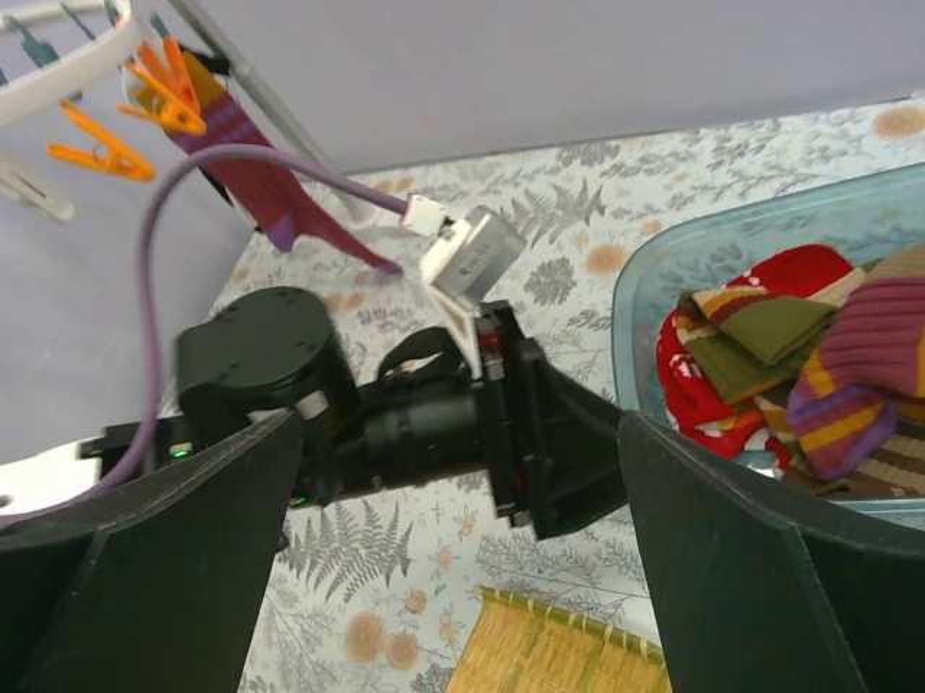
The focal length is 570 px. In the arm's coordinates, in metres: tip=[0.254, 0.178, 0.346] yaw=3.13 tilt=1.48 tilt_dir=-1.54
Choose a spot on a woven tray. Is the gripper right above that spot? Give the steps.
Woven tray: at (531, 646)
Where the gripper would land: (665, 620)
Offset right in the picture ≈ -0.093 m
Offset up in the picture ≈ -0.014 m
Picture right, in the arm's axes = (cos(yaw), sin(yaw)) = (cos(3.13), sin(3.13)) = (-1.000, 0.012)
Picture up, in the arm's axes = (-sin(yaw), cos(yaw)) = (-0.012, -1.000)
Move = offset right × picture right + offset up × picture up = -0.093 × (-1.000, 0.012) + (-0.014) × (-0.012, -1.000) = (0.093, 0.013) m
New position = tip + move = (0.254, 0.178) + (0.093, 0.013) = (0.347, 0.191) m
Distance to move = √(0.093² + 0.013²) = 0.094 m
Lined up (within 0.02 m)? 0.094 ≥ 0.02, so no
